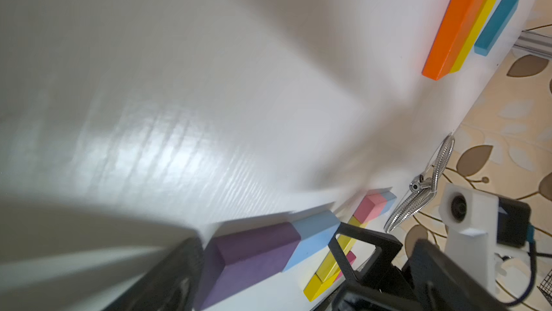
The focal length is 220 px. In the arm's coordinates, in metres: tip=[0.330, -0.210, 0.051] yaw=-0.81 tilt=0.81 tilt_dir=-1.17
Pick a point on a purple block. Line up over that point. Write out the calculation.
Purple block: at (248, 255)
Where the gripper would land: (261, 197)
Gap right in the image ~ -0.019 m
Gap up in the image ~ -0.012 m
Image right, in the arm's axes = (cos(yaw), sin(yaw)) = (cos(-0.81), sin(-0.81)) = (0.689, -0.724)
Image up, in the arm's axes = (-sin(yaw), cos(yaw)) = (0.724, 0.689)
Move = gap right * image right + gap up * image up = -0.019 * (0.689, -0.724) + (-0.012) * (0.724, 0.689) = (-0.022, 0.005) m
Target = tip + move = (0.330, -0.210) + (-0.022, 0.005) = (0.308, -0.205) m
Distance to move = sqrt((-0.022)**2 + 0.005**2) = 0.023 m
Lined up before moving (within 0.02 m)? 0.023 >= 0.02, so no
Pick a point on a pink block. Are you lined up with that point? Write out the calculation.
Pink block: at (374, 202)
Where the gripper would land: (261, 197)
Gap right in the image ~ 0.127 m
Gap up in the image ~ -0.136 m
Image right, in the arm's axes = (cos(yaw), sin(yaw)) = (cos(-0.81), sin(-0.81)) = (0.689, -0.724)
Image up, in the arm's axes = (-sin(yaw), cos(yaw)) = (0.724, 0.689)
Move = gap right * image right + gap up * image up = 0.127 * (0.689, -0.724) + (-0.136) * (0.724, 0.689) = (-0.011, -0.186) m
Target = tip + move = (0.330, -0.210) + (-0.011, -0.186) = (0.319, -0.396) m
Distance to move = sqrt((-0.011)**2 + (-0.186)**2) = 0.186 m
Lined up (within 0.02 m)? 0.186 >= 0.02, so no
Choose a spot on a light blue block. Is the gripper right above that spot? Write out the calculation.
Light blue block: at (506, 9)
Where the gripper would land: (261, 197)
Gap right in the image ~ 0.332 m
Gap up in the image ~ 0.028 m
Image right, in the arm's axes = (cos(yaw), sin(yaw)) = (cos(-0.81), sin(-0.81)) = (0.689, -0.724)
Image up, in the arm's axes = (-sin(yaw), cos(yaw)) = (0.724, 0.689)
Move = gap right * image right + gap up * image up = 0.332 * (0.689, -0.724) + 0.028 * (0.724, 0.689) = (0.249, -0.221) m
Target = tip + move = (0.330, -0.210) + (0.249, -0.221) = (0.579, -0.431) m
Distance to move = sqrt(0.249**2 + (-0.221)**2) = 0.333 m
Lined up (within 0.02 m)? 0.333 >= 0.02, so no
